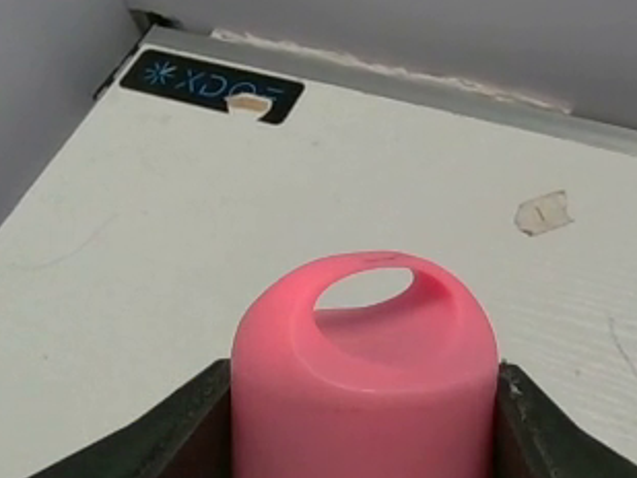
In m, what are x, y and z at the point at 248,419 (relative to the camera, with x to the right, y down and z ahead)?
(-0.010, 0.027, 0.123)

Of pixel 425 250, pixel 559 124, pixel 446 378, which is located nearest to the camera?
pixel 446 378

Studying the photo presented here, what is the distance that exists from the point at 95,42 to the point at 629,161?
344 millimetres

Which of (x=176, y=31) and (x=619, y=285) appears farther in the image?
(x=176, y=31)

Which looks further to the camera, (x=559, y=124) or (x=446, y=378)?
(x=559, y=124)

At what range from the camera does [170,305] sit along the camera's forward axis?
404mm

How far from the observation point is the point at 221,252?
0.419m

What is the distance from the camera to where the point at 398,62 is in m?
0.487

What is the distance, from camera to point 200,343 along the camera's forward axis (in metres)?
0.388

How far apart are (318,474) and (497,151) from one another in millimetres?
335

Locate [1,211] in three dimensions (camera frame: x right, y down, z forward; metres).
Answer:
(-0.182, -0.015, 0.486)

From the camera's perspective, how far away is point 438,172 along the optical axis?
0.426m

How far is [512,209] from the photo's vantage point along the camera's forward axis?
404 millimetres

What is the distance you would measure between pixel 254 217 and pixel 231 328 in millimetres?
67

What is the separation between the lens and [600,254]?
0.378m

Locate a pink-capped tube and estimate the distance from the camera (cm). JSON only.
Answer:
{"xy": [363, 444], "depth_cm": 11.3}

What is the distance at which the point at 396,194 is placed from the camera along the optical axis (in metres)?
0.422
